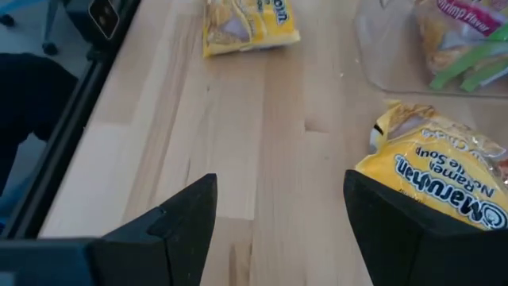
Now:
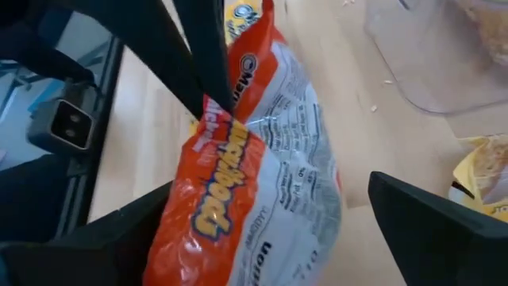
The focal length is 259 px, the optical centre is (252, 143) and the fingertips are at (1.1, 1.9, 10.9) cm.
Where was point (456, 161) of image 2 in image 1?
[380, 114]
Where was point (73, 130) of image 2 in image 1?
[104, 19]
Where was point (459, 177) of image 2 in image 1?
[379, 124]
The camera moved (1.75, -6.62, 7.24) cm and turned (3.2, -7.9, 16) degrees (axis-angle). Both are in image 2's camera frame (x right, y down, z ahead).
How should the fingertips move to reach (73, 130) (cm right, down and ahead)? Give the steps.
Same point in image 1: (104, 19)
Lens distortion: small
Without the rotation = (104, 19) rotated by (-3.2, 7.9, -16) degrees = (127, 81)
Disparity in x = 127 - 73 = 54 px
Pixels from centre = 127 - 252 = -125 px
Depth = (focal length × move right - pixels from centre × move ahead) / disparity = (259 × 1.75 - (-125) × 7.24) / 54 = (453.25 - (-905)) / 54 = 1358.25 / 54 = 25.2 cm
Right of the camera ≈ -17.7 cm
Down from the camera ≈ -1.3 cm
Offset = (right, down, depth) - fingertips = (-17.7, -1.3, 25.2) - (1.1, 1.9, 10.9) = (-18.8, -3.2, 14.3) cm
Between the fingers? no
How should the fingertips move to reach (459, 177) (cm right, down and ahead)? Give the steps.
Same point in image 1: (379, 124)
Lens distortion: small
Without the rotation = (379, 124) rotated by (-3.2, 7.9, -16) degrees = (416, 95)
Disparity in y = 95 - 177 = -82 px
Pixels from centre = 95 - 143 = -48 px
Depth = (focal length × move down - pixels from centre × move ahead) / disparity = (259 × (-6.62) - (-48) × 7.24) / (-82) = (-1714.58 - (-347.52)) / (-82) = -1367.06 / (-82) = 16.7 cm
Right of the camera = (x - centre x) × depth / focal length = (459 - 252) × 16.7 / 259 = 13.3 cm
Down from the camera = (y - centre y) × depth / focal length = (177 - 143) × 16.7 / 259 = 2.2 cm
Offset = (right, down, depth) - fingertips = (13.3, 2.2, 16.7) - (1.1, 1.9, 10.9) = (12.2, 0.3, 5.8) cm
Between the fingers? no
